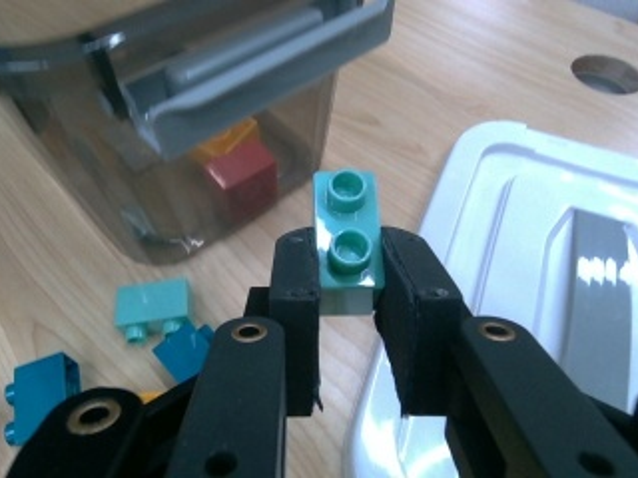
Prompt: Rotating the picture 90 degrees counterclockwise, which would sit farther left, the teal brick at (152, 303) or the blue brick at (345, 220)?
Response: the blue brick

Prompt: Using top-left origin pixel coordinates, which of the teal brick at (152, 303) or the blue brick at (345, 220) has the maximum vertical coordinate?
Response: the teal brick

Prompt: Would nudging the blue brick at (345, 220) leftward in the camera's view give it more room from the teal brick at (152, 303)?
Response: no

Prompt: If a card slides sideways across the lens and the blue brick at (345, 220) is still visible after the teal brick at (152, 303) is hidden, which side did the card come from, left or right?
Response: left

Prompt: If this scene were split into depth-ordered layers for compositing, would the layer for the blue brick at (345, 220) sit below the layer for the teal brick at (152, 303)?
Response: no

